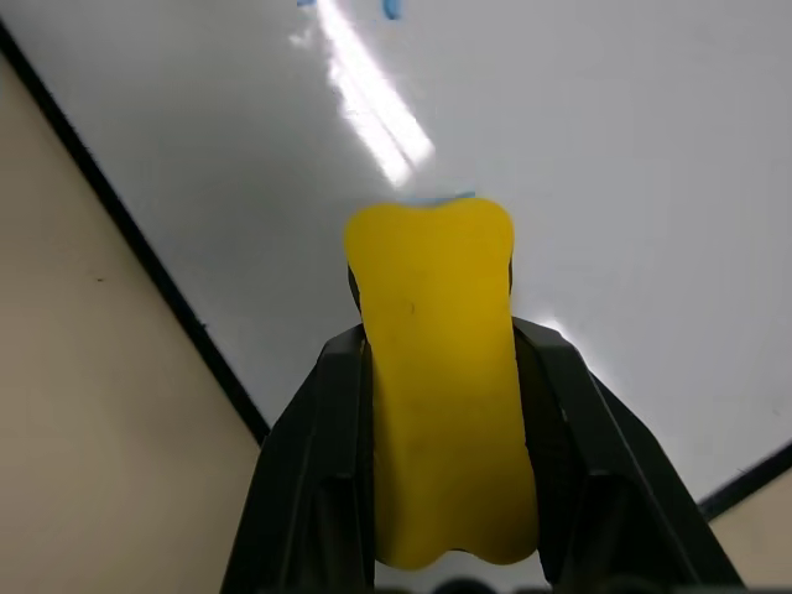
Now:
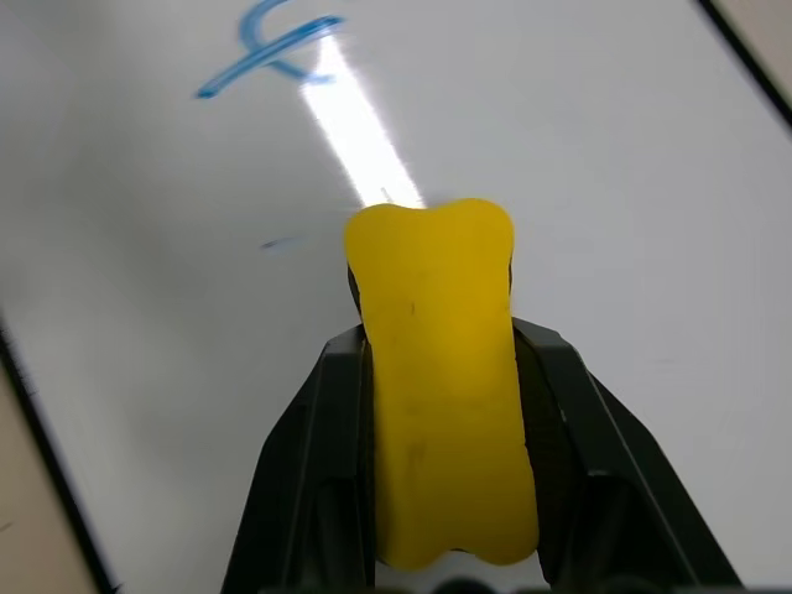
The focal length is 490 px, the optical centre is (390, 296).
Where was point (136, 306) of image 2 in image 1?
[165, 76]
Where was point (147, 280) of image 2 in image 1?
[172, 51]
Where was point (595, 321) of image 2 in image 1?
[605, 46]
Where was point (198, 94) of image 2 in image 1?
out of view
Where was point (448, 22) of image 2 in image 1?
out of view
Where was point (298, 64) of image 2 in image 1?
out of view
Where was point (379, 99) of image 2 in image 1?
out of view
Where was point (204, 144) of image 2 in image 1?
out of view
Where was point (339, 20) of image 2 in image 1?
out of view
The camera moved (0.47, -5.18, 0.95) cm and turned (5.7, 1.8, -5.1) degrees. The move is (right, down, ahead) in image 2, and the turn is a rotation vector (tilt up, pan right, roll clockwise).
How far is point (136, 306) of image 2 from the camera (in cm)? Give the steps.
Match in image 1: (165, 76)
Lens distortion: small
With the camera's turn undone = (165, 76) rotated by (-5.7, -1.8, 5.1) degrees = (174, 111)
Disparity in y = 111 − 306 = -195 px
Pixels from centre = 111 − 296 = -185 px
Depth = (focal length × move down − pixels from centre × move ahead) / disparity = (490 × (-5.18) − (-185) × 0.95) / (-195) = (-2538.2 − (-175.75)) / (-195) = -2362.45 / (-195) = 12.1 cm
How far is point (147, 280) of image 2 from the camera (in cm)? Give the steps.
Match in image 1: (172, 51)
Lens distortion: small
With the camera's turn undone = (172, 51) rotated by (-5.7, -1.8, 5.1) degrees = (184, 88)
Disparity in y = 88 − 280 = -192 px
Pixels from centre = 88 − 296 = -208 px
Depth = (focal length × move down − pixels from centre × move ahead) / disparity = (490 × (-5.18) − (-208) × 0.95) / (-192) = (-2538.2 − (-197.6)) / (-192) = -2340.6 / (-192) = 12.2 cm
